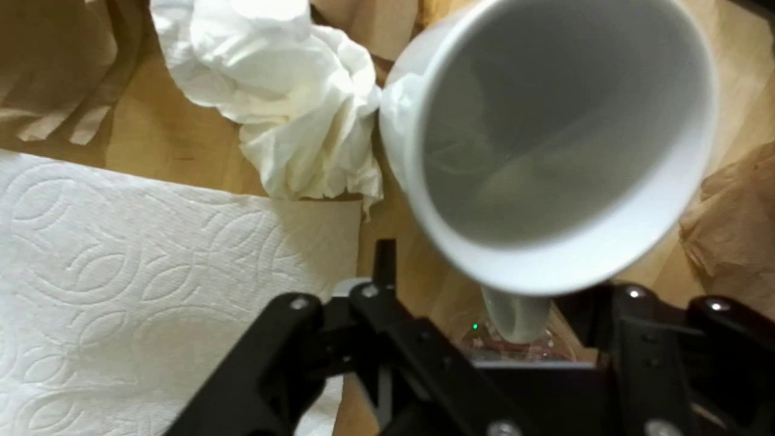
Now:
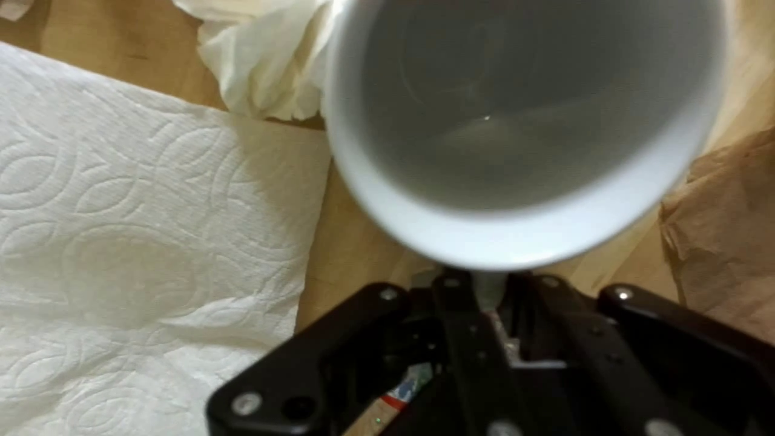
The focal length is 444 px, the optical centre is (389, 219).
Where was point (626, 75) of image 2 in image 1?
[616, 127]
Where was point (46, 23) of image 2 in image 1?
[109, 142]
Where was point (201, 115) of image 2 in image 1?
[245, 203]
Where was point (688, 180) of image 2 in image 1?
[701, 199]
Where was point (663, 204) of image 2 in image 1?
[682, 225]
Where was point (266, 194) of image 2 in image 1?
[306, 263]
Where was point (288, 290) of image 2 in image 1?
hidden
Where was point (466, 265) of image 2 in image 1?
moved
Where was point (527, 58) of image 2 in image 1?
[526, 116]
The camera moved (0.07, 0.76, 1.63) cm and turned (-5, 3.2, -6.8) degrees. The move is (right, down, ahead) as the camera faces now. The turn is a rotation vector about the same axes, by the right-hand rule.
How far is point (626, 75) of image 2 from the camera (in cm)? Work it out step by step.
In image 1: (616, 127)
Lens distortion: small
Corrected for the turn = (616, 127) rotated by (5, -3.2, 6.8) degrees = (601, 115)
Disparity in y = 115 - 75 = 40 px
Pixels from centre = 115 - 219 = -104 px
Depth = (focal length · move down - pixels from centre · move ahead) / disparity = (444 · 0.76 - (-104) · 1.63) / 40 = (337.44 - (-169.52)) / 40 = 506.96 / 40 = 12.7 cm
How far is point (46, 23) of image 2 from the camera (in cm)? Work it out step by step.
In image 1: (109, 142)
Lens distortion: small
Corrected for the turn = (109, 142) rotated by (5, -3.2, 6.8) degrees = (80, 61)
Disparity in y = 61 - 23 = 38 px
Pixels from centre = 61 - 219 = -158 px
Depth = (focal length · move down - pixels from centre · move ahead) / disparity = (444 · 0.76 - (-158) · 1.63) / 38 = (337.44 - (-257.54)) / 38 = 594.98 / 38 = 15.7 cm
